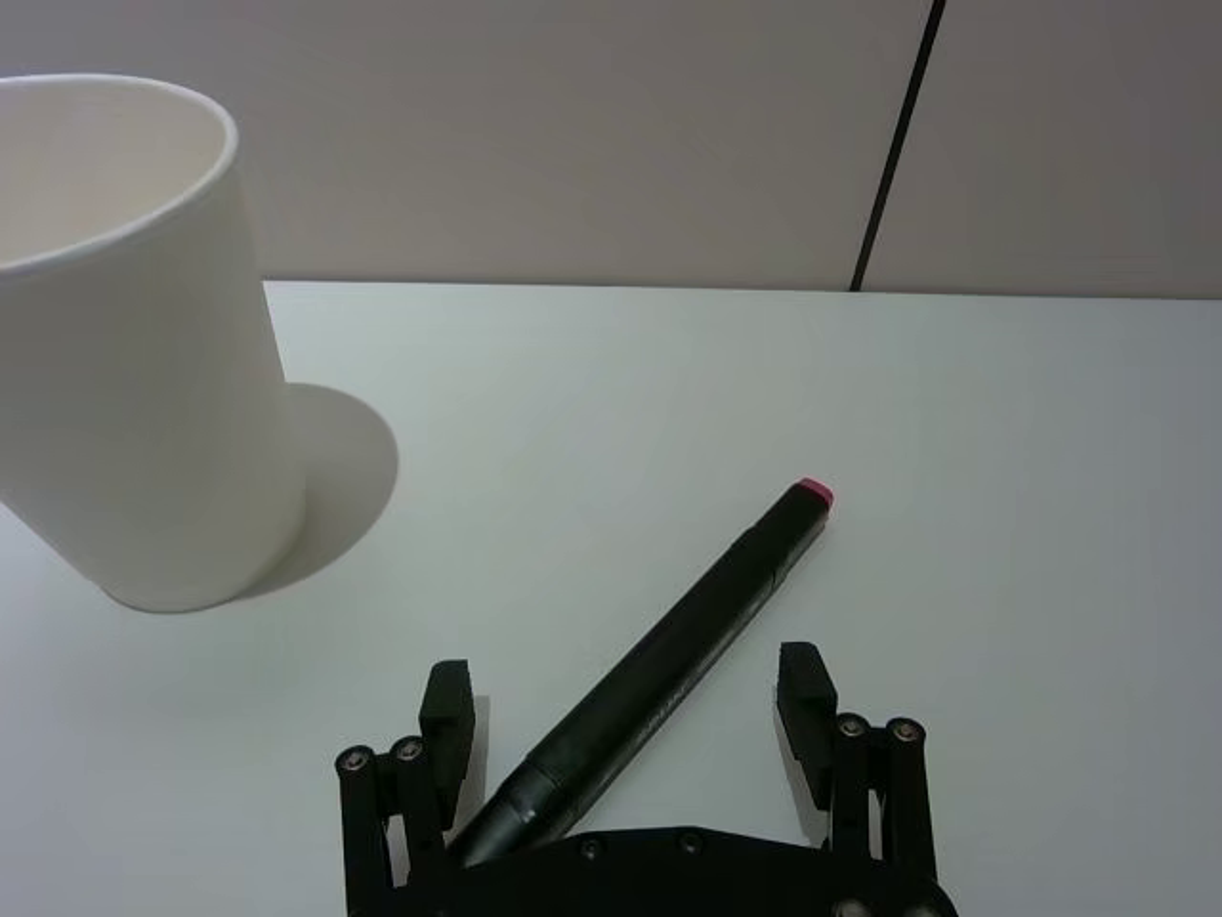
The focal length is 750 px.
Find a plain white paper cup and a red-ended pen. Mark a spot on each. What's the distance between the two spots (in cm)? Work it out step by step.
Plain white paper cup: at (149, 447), depth ≈ 16.5 cm
Red-ended pen: at (566, 772), depth ≈ 16.7 cm
Offset in the image plane ≈ 11.7 cm
Depth offset = 16.7 − 16.5 = 0.2 cm
Distance = √(offset in the image plane² + depth offset²) = √(11.7² + 0.2²) = 11.7 cm
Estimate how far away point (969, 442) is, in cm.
27.1
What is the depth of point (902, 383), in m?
0.291
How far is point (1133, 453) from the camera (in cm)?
26.9
